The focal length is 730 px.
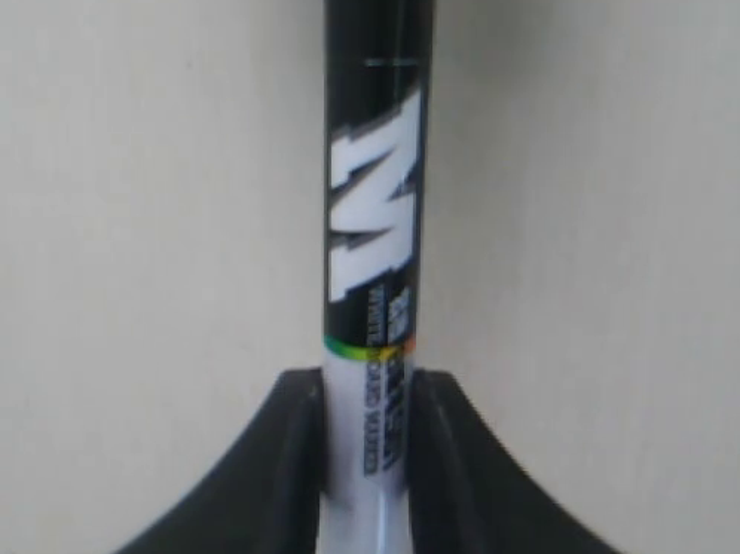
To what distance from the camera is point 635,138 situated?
0.134m

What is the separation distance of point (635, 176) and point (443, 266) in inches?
1.62

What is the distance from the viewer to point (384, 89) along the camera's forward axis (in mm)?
84

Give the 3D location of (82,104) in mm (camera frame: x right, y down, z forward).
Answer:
(-63, -38, 158)

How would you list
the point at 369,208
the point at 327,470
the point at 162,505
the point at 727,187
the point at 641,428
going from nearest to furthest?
the point at 369,208
the point at 327,470
the point at 727,187
the point at 641,428
the point at 162,505

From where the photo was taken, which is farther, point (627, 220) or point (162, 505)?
point (162, 505)

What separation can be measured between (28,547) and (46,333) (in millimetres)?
70

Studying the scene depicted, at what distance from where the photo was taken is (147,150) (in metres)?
0.158

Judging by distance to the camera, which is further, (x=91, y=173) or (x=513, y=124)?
(x=91, y=173)

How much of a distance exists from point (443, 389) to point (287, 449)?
28 millimetres

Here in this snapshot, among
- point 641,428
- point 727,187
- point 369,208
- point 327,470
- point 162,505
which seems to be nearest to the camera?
point 369,208

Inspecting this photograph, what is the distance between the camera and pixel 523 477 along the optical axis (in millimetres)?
87

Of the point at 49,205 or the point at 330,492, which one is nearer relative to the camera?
the point at 330,492

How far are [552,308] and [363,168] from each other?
74mm

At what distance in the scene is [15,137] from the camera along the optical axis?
16.5 centimetres

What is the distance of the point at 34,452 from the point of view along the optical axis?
0.199 m

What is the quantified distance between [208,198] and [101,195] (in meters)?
0.026

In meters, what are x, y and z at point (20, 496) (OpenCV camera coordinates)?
(-0.096, 0.060, 0.206)

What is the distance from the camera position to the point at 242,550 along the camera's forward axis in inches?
2.78

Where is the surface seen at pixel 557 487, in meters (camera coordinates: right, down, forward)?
(0.041, 0.046, 0.165)

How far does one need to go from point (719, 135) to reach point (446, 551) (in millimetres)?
90

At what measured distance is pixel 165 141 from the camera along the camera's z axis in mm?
156

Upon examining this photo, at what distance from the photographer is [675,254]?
14.0 cm
